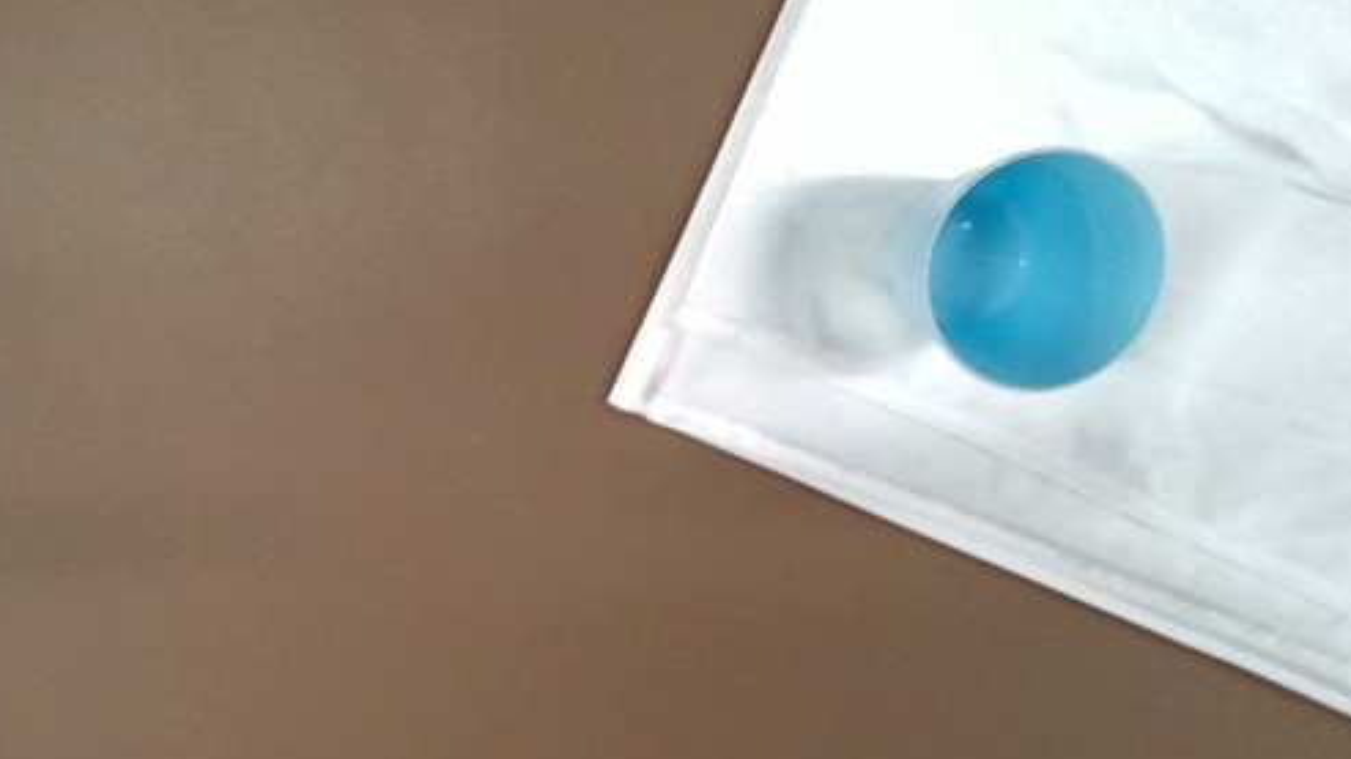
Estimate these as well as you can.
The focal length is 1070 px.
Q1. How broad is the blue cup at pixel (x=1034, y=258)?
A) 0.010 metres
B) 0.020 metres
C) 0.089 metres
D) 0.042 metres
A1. C)

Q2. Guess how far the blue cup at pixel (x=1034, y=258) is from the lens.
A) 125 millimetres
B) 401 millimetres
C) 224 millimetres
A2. B)

